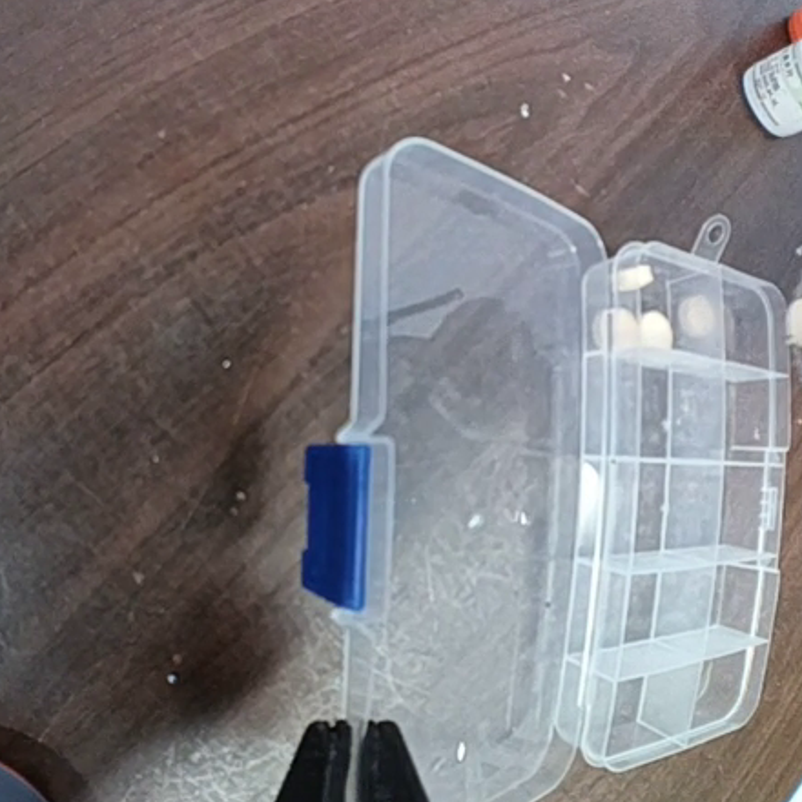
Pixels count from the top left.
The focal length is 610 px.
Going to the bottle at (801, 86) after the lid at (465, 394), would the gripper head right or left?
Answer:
right
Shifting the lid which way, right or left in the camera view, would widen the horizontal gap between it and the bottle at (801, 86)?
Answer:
left
